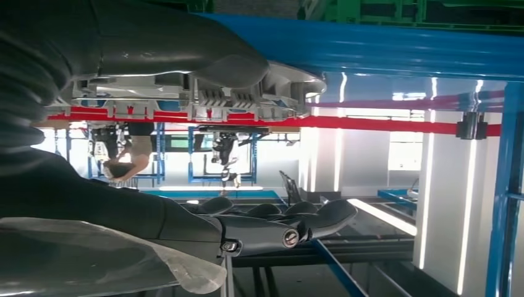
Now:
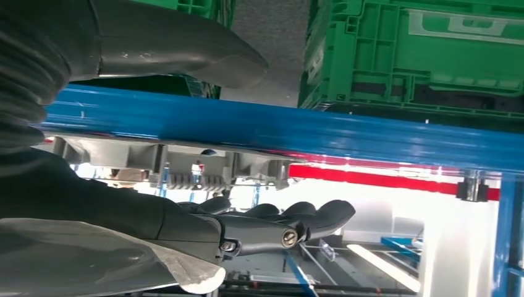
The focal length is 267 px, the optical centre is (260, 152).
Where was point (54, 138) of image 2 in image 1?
hidden
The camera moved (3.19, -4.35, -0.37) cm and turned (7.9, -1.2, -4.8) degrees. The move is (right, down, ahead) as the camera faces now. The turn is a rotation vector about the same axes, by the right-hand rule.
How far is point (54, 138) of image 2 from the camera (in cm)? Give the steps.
Same point in image 1: hidden, so can't triangulate
Estimated depth ≈ 20.7 cm
